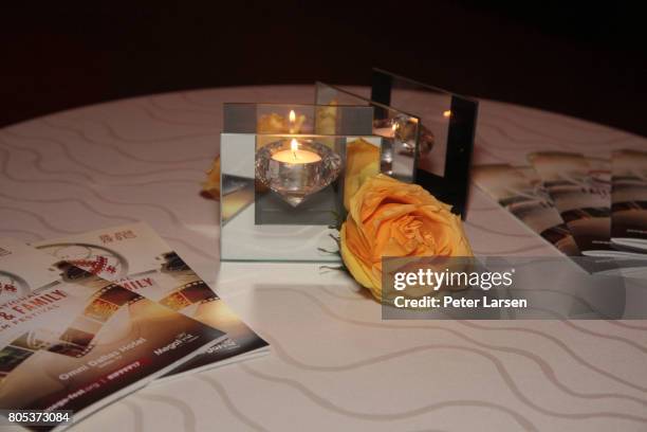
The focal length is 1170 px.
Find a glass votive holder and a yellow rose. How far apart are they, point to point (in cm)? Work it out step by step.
Glass votive holder: pixel (296, 168), depth ≈ 86.9 cm
Yellow rose: pixel (396, 229), depth ≈ 82.4 cm
Offset across the image ≈ 8.5 cm
Depth offset = 86.9 − 82.4 = 4.5 cm
Straight-line distance = √(offset across the image² + depth offset²) = √(8.5² + 4.5²) = 9.6 cm
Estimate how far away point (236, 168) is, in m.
0.878
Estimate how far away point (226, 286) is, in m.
0.861
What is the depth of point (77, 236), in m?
0.909
